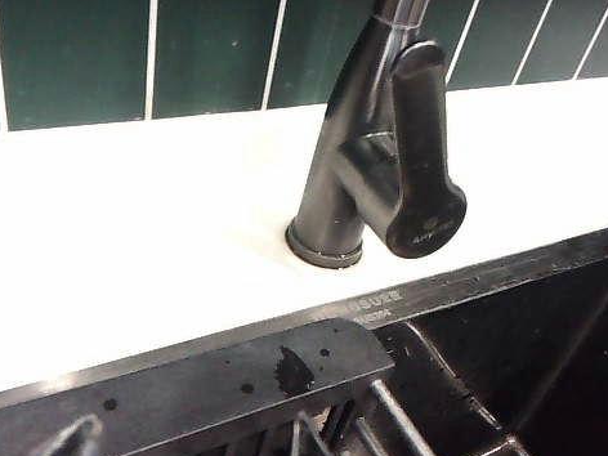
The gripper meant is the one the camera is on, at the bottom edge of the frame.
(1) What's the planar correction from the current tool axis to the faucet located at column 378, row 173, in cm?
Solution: 6.8 centimetres right, then 4.4 centimetres down.
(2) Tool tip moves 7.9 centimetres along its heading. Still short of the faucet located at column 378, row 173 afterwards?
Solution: Yep.
